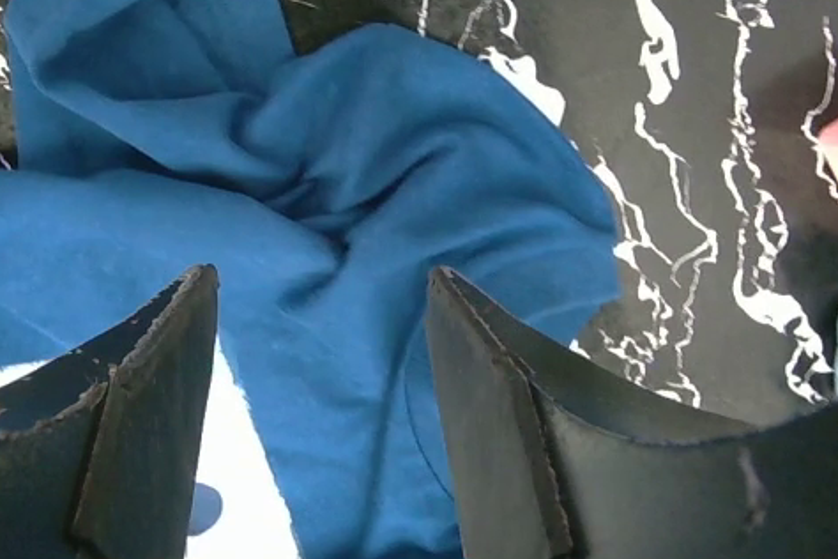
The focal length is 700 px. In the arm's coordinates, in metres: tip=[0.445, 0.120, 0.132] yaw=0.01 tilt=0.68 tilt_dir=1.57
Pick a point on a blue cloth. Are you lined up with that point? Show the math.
Blue cloth: pixel (365, 163)
Going straight down, the gripper lands at: (319, 194)
Error right in the image ≈ 0.015 m
Error up in the image ≈ 0.011 m
Image right, in the arm's axes = (cos(yaw), sin(yaw)) = (cos(0.01), sin(0.01)) = (1.000, 0.010)
Image up, in the arm's axes = (-sin(yaw), cos(yaw)) = (-0.010, 1.000)
Move = error right × image right + error up × image up = 0.015 × (1.000, 0.010) + 0.011 × (-0.010, 1.000) = (0.015, 0.011) m
New position = tip + move = (0.445, 0.120) + (0.015, 0.011) = (0.460, 0.131) m
Distance to move = √(0.015² + 0.011²) = 0.019 m
Lined up (within 0.02 m)? 0.019 < 0.02, so yes
